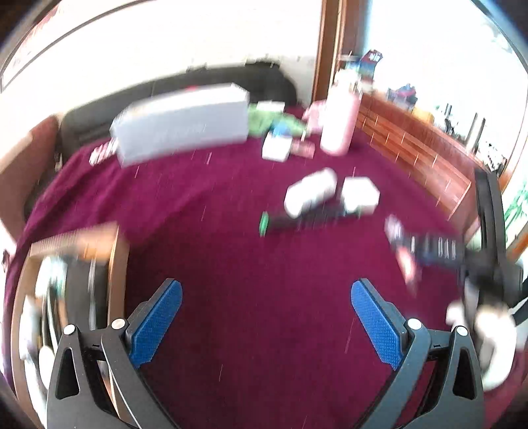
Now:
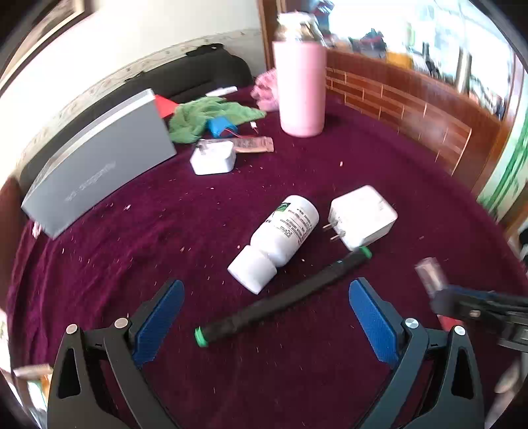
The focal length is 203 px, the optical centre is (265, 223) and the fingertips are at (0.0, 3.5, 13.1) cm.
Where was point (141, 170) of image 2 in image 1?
[220, 140]
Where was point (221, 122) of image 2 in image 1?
[282, 128]
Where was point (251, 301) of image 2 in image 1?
[294, 219]
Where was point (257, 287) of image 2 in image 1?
[299, 211]
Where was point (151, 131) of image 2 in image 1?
[239, 117]
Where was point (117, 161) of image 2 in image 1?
[208, 125]
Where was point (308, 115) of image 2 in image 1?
[340, 141]
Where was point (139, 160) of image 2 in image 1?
[223, 131]
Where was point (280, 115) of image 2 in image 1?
[321, 136]
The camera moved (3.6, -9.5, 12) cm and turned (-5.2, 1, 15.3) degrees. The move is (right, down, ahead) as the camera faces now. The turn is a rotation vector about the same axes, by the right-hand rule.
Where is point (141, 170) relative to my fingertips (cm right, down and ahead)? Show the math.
Same point in image 1: (220, 140)
Lens distortion: too large to triangulate
Depth ≈ 25.4 cm
Right of the camera ≈ -18.5 cm
Down from the camera ≈ -7.9 cm
From the fingertips = (right, down, depth) - fingertips = (-18.5, -7.9, 25.4) - (0.0, 3.5, 13.1) = (-18.5, -11.4, 12.3) cm
Between the fingers? no
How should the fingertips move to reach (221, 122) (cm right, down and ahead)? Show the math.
Same point in image 1: (282, 128)
Lens distortion: too large to triangulate
Depth ≈ 29.1 cm
Right of the camera ≈ -7.0 cm
Down from the camera ≈ -16.2 cm
From the fingertips = (right, down, depth) - fingertips = (-7.0, -16.2, 29.1) - (0.0, 3.5, 13.1) = (-7.0, -19.7, 16.0) cm
Between the fingers? no
